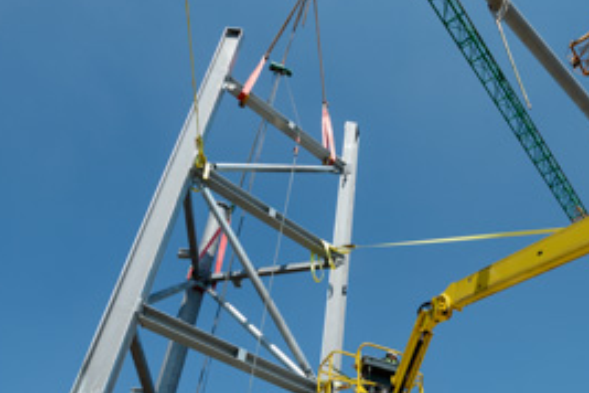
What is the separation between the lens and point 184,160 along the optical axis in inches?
413

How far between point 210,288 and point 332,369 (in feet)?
9.93

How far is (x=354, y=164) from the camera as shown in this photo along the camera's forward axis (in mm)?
13650

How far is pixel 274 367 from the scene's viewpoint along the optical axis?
996cm

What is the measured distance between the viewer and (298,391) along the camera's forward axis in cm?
1027

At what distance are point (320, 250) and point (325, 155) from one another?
228 centimetres

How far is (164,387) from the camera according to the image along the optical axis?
1110 centimetres

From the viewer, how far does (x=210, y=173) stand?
423 inches

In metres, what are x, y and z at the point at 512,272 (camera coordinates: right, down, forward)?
(3.61, 1.24, 10.04)

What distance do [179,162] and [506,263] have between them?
18.0 feet

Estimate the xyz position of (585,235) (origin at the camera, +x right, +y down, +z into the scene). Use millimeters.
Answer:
(4387, 544, 9017)

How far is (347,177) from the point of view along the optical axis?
44.0ft

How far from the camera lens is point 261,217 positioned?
11.6 meters

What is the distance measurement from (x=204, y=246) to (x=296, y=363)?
119 inches

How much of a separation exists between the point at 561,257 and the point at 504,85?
26320 millimetres

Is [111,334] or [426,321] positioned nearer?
[111,334]

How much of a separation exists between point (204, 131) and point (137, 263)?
2521 millimetres

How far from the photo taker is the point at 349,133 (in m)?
14.2

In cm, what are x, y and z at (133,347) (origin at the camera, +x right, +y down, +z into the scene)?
(-238, 232, 999)
